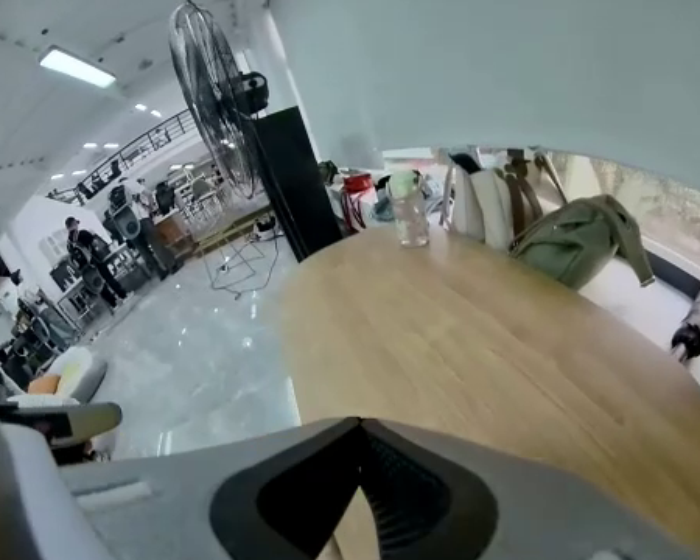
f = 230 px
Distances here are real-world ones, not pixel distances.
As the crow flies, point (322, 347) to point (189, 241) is 4.122m.
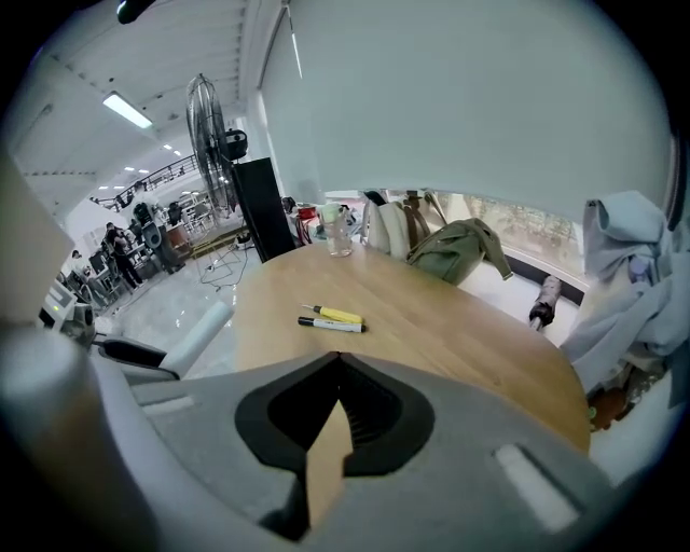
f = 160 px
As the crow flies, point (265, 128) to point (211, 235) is 2.507m.
